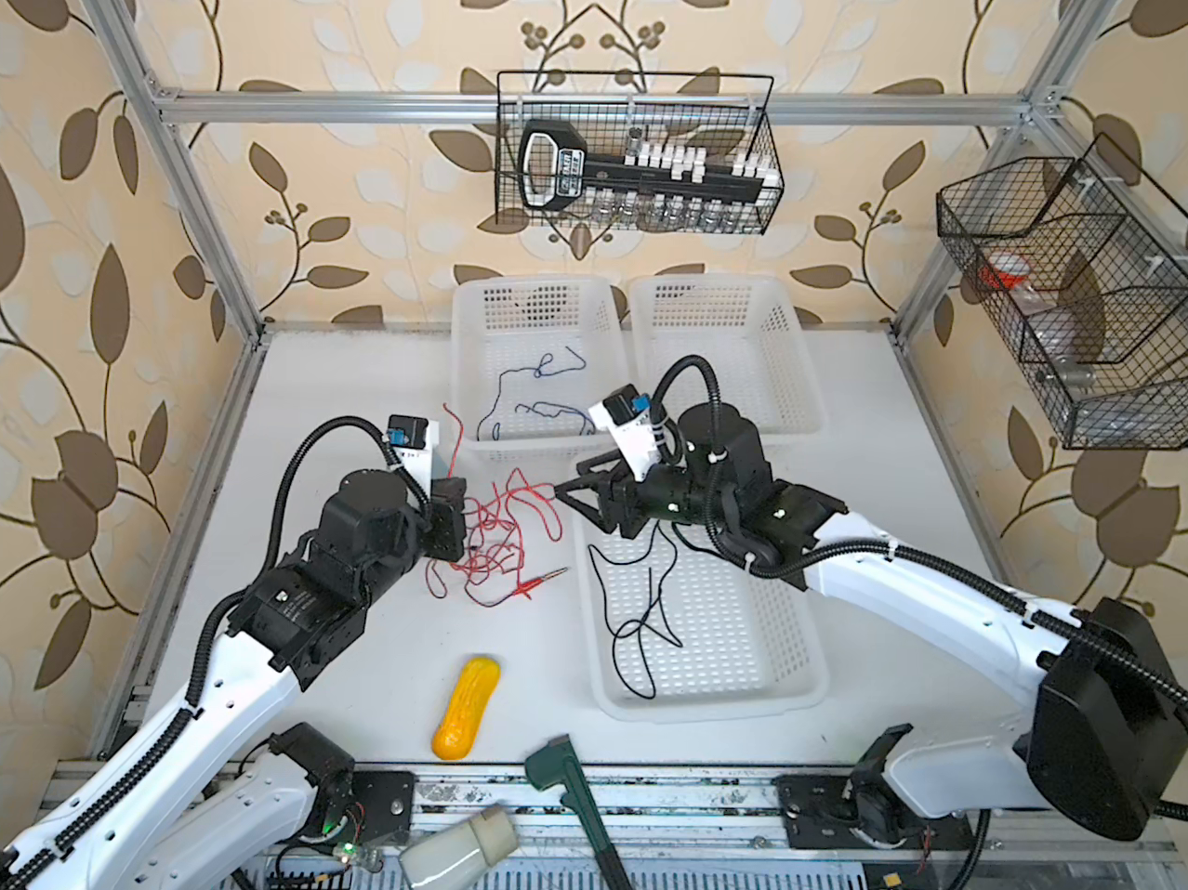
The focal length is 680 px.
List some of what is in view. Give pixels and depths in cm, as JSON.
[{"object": "black cable", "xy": [653, 594], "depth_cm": 90.6}, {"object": "aluminium frame", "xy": [405, 805], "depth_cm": 75.2}, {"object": "yellow plastic corn toy", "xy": [475, 689], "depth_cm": 80.3}, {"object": "red object in wire basket", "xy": [1010, 269], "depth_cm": 81.7}, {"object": "green handled wrench", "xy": [556, 763], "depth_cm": 77.5}, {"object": "black socket holder tool", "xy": [555, 166], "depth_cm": 85.1}]
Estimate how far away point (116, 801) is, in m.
0.428
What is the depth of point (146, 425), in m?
0.960
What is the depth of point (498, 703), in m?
0.825
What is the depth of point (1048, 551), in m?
0.918
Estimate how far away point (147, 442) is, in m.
0.959
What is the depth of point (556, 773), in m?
0.765
